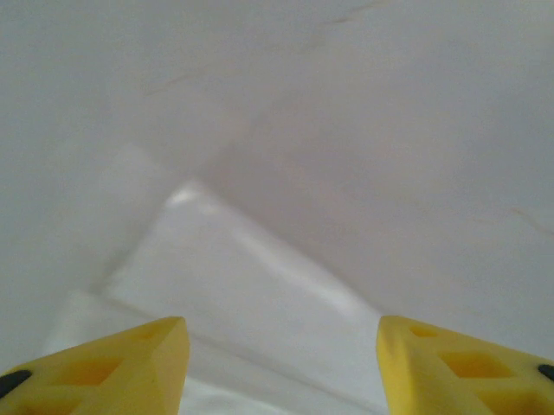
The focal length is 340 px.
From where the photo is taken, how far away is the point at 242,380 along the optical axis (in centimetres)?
18.5

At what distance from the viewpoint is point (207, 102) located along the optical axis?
0.667ft

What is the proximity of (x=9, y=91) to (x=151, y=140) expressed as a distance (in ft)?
0.228

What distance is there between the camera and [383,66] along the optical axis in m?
0.259

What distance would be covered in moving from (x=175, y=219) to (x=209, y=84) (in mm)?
85

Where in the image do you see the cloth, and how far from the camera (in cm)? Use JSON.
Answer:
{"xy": [242, 293], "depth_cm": 19.3}

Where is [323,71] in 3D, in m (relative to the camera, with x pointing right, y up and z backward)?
(0.032, 0.095, -0.238)

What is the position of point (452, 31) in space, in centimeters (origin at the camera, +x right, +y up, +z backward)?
(15.3, 15.4, -29.5)

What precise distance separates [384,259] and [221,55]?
171 millimetres

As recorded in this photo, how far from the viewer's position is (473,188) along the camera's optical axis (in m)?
0.273

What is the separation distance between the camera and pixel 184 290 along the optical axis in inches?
7.16

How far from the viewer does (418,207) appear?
0.818 ft

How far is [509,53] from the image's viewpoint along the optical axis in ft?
1.048

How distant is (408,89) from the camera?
26.4 cm

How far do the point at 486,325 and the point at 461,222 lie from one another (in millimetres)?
80

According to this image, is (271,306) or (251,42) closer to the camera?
(271,306)

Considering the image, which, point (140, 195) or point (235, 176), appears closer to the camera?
point (140, 195)

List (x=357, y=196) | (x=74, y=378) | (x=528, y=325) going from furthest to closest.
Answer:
(x=528, y=325)
(x=357, y=196)
(x=74, y=378)
